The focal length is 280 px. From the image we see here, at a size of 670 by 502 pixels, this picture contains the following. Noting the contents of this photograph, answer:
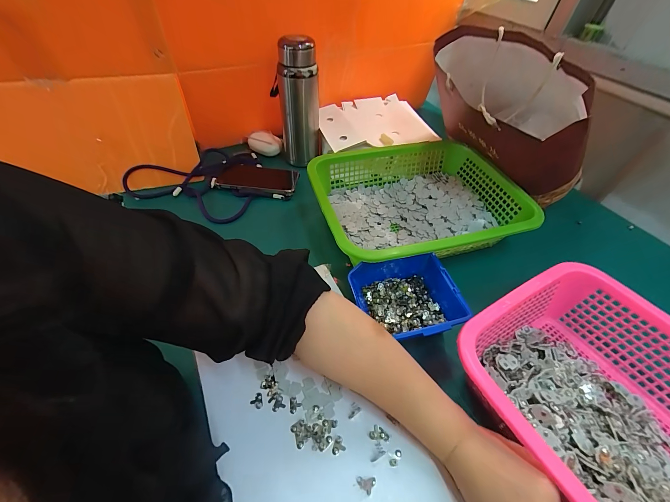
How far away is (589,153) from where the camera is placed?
1.943 feet

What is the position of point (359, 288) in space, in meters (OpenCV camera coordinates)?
(0.037, 0.057, 0.429)

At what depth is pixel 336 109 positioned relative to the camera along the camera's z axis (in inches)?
27.92

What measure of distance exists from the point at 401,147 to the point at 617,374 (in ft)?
1.594

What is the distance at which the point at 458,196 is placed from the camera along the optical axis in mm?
552

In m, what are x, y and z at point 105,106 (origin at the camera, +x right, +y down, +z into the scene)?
(-0.407, -0.256, 0.503)

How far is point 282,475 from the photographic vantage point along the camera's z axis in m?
0.279

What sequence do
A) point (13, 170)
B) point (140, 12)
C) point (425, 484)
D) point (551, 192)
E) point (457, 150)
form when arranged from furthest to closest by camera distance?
point (457, 150), point (551, 192), point (140, 12), point (425, 484), point (13, 170)

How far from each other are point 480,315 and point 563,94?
0.387 m

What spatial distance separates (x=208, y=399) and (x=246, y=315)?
6.31 inches

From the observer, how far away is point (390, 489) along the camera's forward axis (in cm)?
27.4

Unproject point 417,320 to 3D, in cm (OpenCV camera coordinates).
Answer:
(11.6, 9.8, 40.0)

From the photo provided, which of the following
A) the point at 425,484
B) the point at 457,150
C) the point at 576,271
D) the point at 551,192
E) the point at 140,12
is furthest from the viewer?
the point at 457,150

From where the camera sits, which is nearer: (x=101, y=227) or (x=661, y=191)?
(x=101, y=227)

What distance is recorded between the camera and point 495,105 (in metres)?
0.562

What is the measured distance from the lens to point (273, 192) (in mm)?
570

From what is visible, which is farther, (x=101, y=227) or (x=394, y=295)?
(x=394, y=295)

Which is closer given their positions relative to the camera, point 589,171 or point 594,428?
point 594,428

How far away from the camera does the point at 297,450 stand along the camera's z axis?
0.292 m

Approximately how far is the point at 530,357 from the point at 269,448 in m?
0.328

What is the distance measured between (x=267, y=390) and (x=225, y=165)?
487mm

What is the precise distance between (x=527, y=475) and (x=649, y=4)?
717mm

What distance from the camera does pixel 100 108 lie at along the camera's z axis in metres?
0.502
